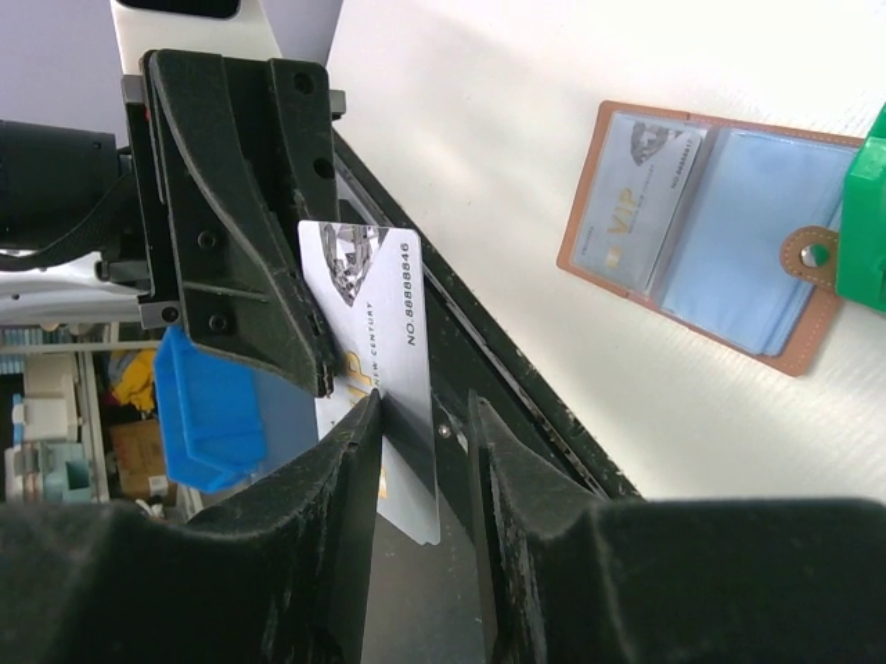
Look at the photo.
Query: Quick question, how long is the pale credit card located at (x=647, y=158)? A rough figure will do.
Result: ~9 cm
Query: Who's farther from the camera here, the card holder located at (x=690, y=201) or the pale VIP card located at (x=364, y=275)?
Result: the card holder
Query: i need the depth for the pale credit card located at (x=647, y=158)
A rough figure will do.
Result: ~30 cm
